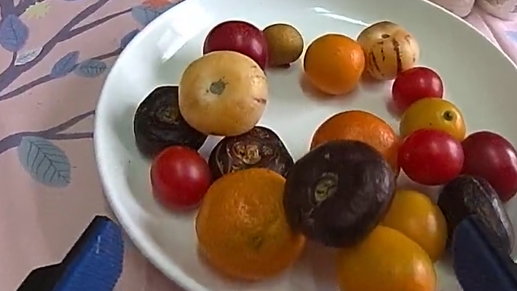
Suppose a tracker confused the two and placed the pale round fruit at (226, 84) at the dark brown fruit at (338, 189)'s location. In the image, is its error toward the right or left? Answer: right
A speaker who always confuses left and right asks for 'the left one' of the pale round fruit at (226, 84) and the dark brown fruit at (338, 189) in this picture. Which do they actually want, the dark brown fruit at (338, 189) or the pale round fruit at (226, 84)? Answer: the dark brown fruit
